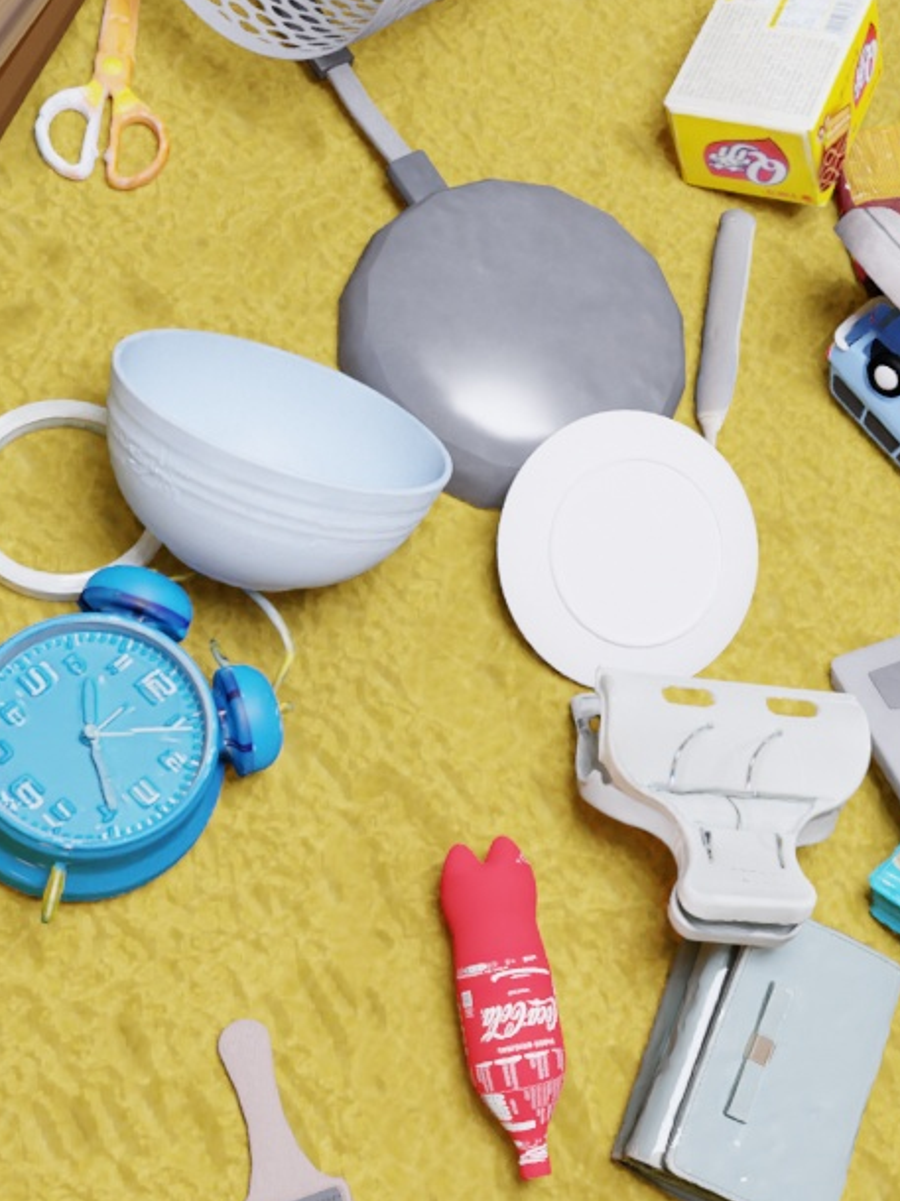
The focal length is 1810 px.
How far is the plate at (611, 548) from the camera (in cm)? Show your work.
Edges: (593, 414), (592, 686)
True size ≈ 12.9 cm
Size in the image = √((593 - 592)² + (686 - 414)²) = 272 px
Distance = focal length · true size / size in the image = 1810 · 12.9 / 272 = 85.8 cm
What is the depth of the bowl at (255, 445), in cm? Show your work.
Edges: (110, 359), (446, 487)
True size ≈ 15.7 cm
Size in the image = √((446 - 110)² + (487 - 359)²) = 360 px
Distance = focal length · true size / size in the image = 1810 · 15.7 / 360 = 78.9 cm
